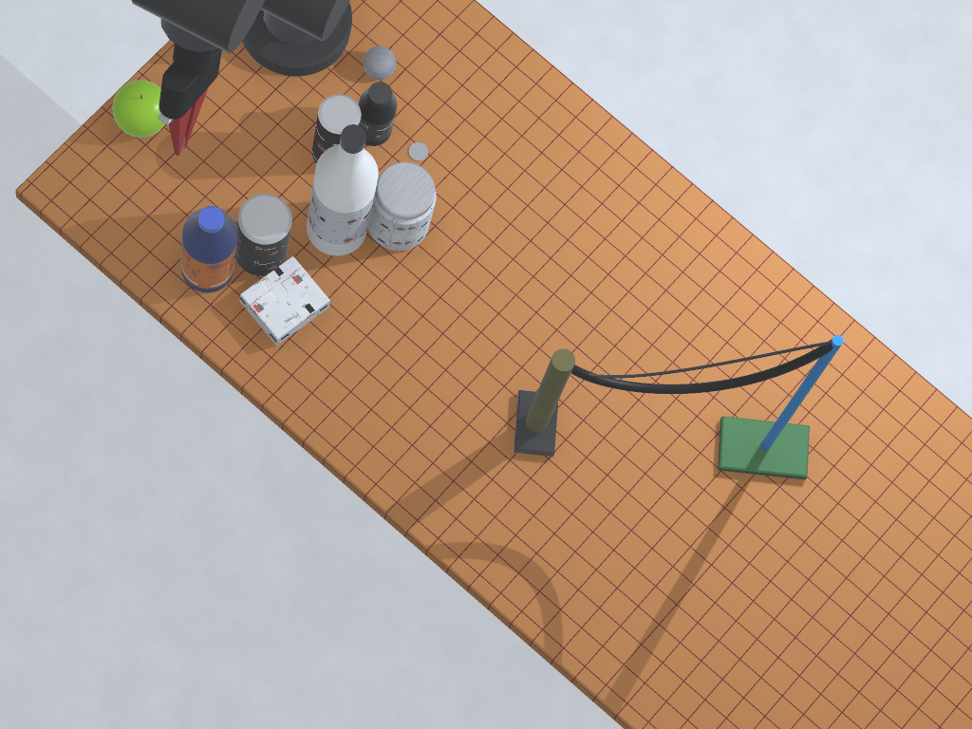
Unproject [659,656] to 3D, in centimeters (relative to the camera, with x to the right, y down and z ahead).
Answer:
(21.1, 35.6, 374.2)

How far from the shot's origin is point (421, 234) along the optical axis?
3.840m

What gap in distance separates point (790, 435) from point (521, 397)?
1.116ft

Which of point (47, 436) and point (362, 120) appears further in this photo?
point (47, 436)

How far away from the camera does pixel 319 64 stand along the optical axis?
12.809ft

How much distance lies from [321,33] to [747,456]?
2.441ft

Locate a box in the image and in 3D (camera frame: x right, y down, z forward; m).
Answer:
(285, 300), at (-0.249, -0.079, 3.802)

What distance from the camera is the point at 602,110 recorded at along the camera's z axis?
12.995 feet

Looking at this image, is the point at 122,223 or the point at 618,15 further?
the point at 618,15

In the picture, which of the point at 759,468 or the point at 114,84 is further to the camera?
the point at 114,84

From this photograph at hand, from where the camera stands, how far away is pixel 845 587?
3.796 meters

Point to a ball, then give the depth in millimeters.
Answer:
[379, 63], 3902 millimeters

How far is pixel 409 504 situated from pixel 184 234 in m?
0.429

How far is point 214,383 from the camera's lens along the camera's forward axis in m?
4.552

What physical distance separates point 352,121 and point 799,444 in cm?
68.6

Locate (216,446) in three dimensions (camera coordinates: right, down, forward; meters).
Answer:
(-0.396, 0.121, 4.523)

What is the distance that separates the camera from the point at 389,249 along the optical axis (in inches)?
151.99

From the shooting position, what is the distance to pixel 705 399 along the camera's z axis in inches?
151.69

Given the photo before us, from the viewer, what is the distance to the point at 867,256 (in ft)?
15.533
